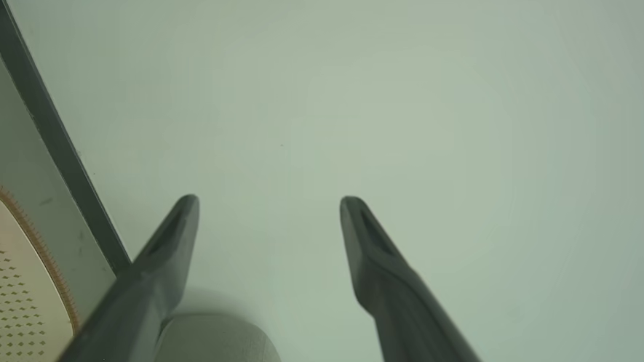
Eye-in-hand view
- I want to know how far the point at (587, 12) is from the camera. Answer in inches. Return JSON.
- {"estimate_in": 21.4}
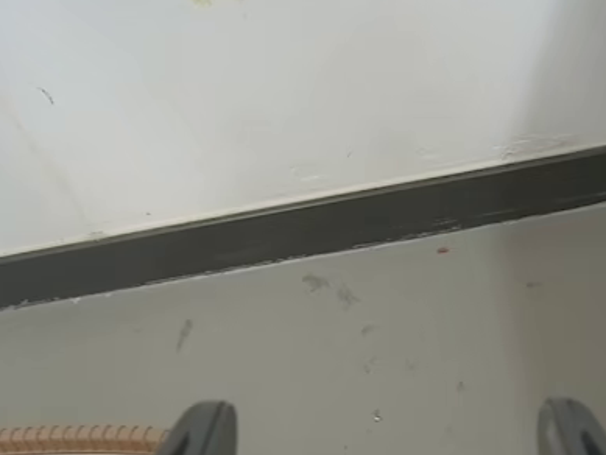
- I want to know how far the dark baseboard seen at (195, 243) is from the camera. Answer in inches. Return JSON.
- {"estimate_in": 23.2}
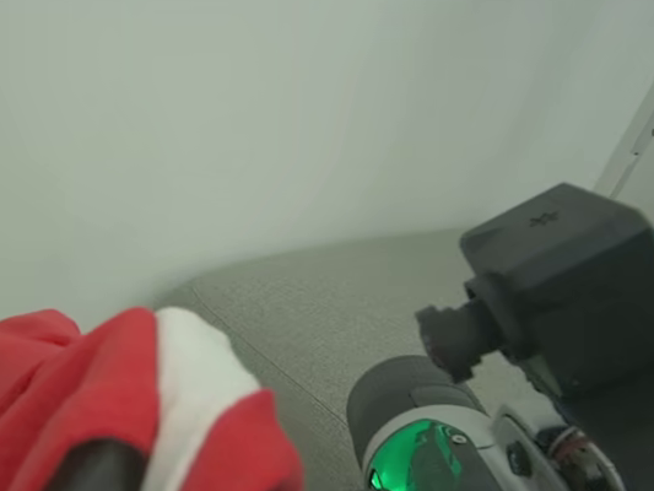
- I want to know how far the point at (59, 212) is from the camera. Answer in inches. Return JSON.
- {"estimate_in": 21.4}
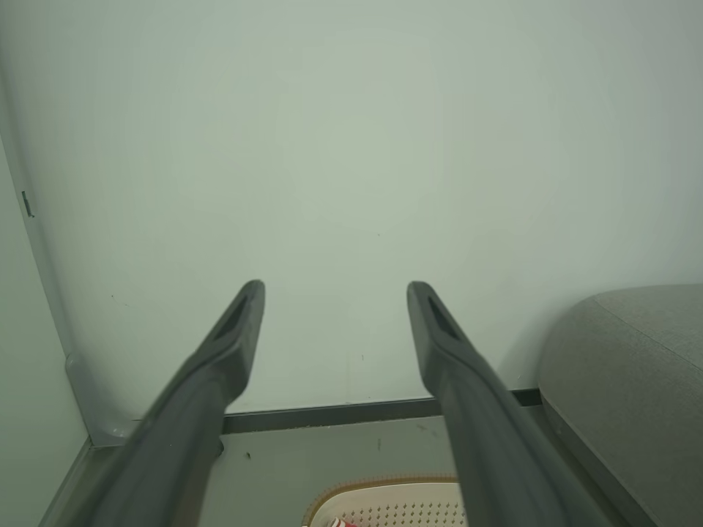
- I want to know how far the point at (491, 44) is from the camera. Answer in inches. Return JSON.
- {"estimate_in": 20.9}
